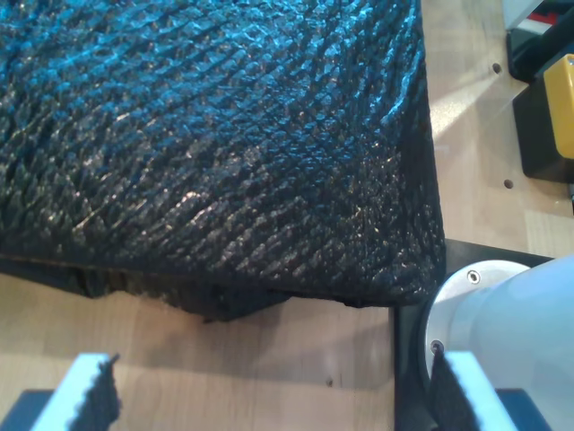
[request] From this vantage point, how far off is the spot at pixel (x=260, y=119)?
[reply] Around 0.247 m
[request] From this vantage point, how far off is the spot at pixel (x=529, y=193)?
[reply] Around 0.401 m
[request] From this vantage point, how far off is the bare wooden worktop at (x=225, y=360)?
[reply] Around 0.304 m
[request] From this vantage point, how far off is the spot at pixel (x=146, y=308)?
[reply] Around 0.301 m
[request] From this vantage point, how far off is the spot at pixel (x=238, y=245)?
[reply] Around 0.226 m
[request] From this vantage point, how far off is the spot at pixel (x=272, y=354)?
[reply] Around 0.312 m
